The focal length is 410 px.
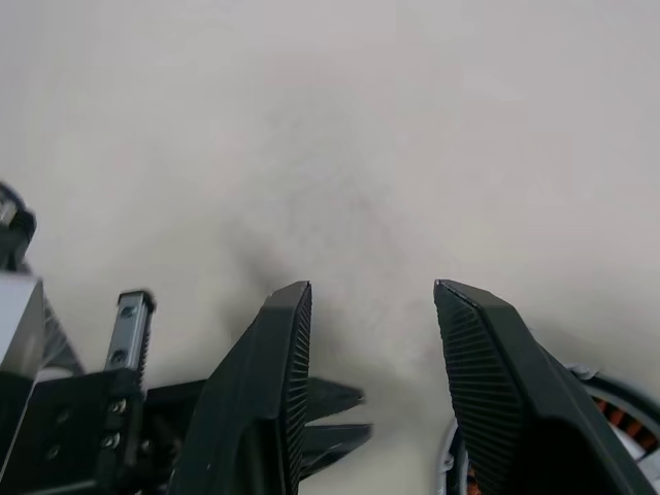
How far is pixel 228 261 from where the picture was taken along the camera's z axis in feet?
0.718

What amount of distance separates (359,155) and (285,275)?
0.085m

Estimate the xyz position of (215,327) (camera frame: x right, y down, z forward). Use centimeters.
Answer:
(-5.4, 3.9, 19.9)

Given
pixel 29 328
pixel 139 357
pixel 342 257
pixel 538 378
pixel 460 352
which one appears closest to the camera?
pixel 538 378

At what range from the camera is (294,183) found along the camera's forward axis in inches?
9.33

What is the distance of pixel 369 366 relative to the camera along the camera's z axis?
18.1 centimetres

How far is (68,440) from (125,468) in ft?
0.058

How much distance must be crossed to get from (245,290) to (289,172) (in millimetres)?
75

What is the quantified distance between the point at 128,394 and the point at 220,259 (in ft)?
0.332

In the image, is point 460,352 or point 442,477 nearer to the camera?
point 460,352

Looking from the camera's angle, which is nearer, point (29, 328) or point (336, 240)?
point (29, 328)

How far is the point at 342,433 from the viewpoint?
134 millimetres

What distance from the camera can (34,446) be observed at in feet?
0.357

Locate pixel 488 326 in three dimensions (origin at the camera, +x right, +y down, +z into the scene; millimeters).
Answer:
(29, 14, 72)

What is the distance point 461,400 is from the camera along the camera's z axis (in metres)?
0.082

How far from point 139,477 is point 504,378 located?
0.121 metres

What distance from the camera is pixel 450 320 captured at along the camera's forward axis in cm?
9.0

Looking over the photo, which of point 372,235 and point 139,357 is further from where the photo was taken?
point 372,235

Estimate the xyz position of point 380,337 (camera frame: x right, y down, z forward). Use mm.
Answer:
(25, 42, 188)

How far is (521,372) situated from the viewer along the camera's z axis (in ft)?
0.205

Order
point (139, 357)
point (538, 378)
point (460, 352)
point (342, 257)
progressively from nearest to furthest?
point (538, 378), point (460, 352), point (139, 357), point (342, 257)

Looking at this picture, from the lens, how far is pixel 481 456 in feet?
0.239
